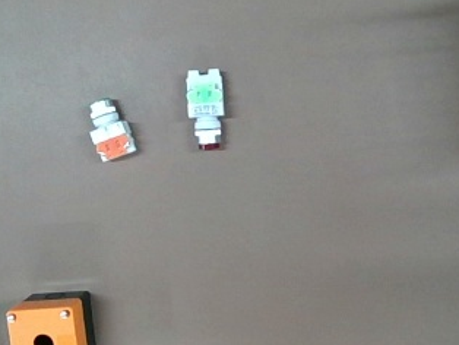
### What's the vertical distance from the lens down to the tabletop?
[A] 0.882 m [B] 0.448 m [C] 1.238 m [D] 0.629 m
[D] 0.629 m

